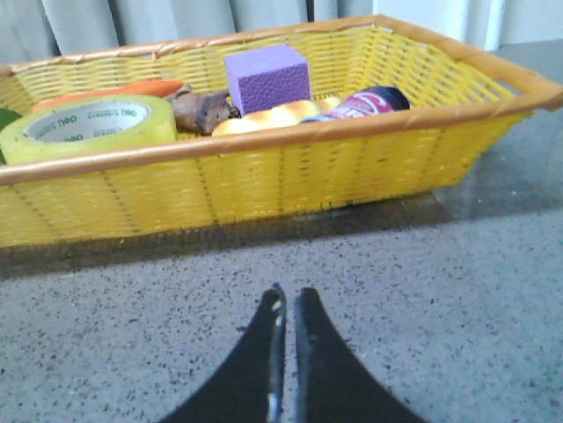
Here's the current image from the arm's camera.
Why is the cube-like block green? It isn't green; it's purple.
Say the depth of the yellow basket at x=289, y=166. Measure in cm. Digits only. 21.8
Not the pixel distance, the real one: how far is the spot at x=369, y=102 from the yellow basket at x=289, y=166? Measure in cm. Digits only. 8.9
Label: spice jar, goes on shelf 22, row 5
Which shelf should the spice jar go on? The spice jar should go on shelf 22.
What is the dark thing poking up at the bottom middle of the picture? The gripper's fingers
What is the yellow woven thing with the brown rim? A basket
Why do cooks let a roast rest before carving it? Resting helps the meat hold on to its juices when it is cut.
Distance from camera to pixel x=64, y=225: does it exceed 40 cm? No
